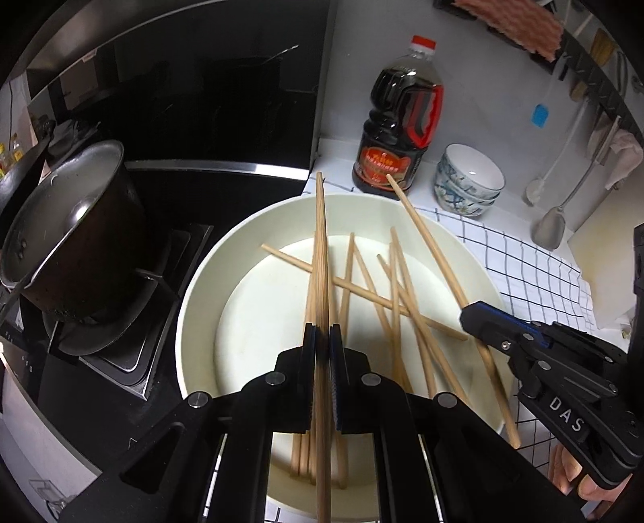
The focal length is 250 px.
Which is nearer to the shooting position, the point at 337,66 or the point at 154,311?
the point at 154,311

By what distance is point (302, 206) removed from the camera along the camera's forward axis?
0.786ft

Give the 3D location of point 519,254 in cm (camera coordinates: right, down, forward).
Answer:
(35.3, -2.7, 33.6)

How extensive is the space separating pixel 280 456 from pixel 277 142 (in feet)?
1.291

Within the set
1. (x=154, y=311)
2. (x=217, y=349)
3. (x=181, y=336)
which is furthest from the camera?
(x=154, y=311)

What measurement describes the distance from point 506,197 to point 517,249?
149 millimetres

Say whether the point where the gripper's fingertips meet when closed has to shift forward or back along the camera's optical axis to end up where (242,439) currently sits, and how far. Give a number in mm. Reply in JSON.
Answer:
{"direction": "back", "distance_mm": 80}

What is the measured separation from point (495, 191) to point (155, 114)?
1.874ft

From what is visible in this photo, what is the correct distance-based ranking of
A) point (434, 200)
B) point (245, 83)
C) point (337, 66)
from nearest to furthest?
point (245, 83)
point (337, 66)
point (434, 200)

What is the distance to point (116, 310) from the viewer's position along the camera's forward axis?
0.178 meters

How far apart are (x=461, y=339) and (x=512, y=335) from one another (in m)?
0.148

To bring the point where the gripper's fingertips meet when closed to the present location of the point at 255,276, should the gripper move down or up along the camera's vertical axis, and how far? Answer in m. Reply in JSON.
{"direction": "up", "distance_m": 0.028}

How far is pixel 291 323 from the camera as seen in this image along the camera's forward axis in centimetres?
22.3

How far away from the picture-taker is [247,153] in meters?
0.361

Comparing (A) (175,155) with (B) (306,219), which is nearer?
(B) (306,219)

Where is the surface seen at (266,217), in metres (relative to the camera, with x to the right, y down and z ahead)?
(-0.052, -0.048, 0.223)

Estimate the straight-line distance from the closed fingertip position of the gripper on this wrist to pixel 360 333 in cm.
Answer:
10.4

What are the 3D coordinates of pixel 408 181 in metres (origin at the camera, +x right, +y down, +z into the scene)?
(0.133, -0.135, 0.345)

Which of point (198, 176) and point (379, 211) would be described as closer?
point (379, 211)

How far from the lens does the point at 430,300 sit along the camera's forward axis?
0.253m

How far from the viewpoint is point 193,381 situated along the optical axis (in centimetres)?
14.5

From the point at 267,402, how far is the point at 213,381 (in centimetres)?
14.4

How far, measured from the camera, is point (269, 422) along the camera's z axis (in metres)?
0.061

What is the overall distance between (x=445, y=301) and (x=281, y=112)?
12.97 inches

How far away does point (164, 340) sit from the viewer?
8.40 inches

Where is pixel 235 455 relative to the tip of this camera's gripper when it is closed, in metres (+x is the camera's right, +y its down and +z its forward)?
(-0.021, 0.010, -0.086)

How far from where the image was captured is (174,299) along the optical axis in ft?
0.755
